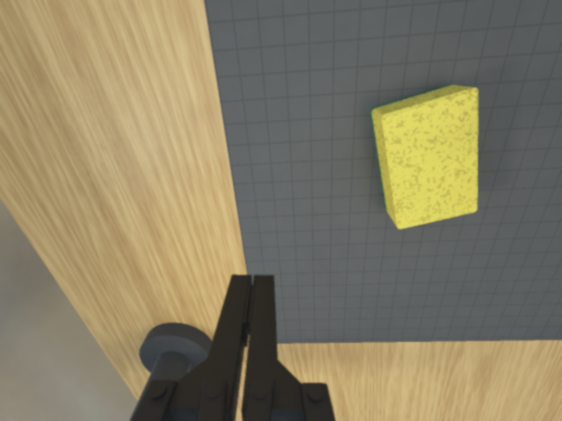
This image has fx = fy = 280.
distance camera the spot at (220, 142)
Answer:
0.24m
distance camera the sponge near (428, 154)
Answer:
0.20m
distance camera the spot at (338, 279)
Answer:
0.30m
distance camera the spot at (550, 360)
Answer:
0.35m
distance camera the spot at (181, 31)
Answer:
0.20m
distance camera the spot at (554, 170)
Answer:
0.24m
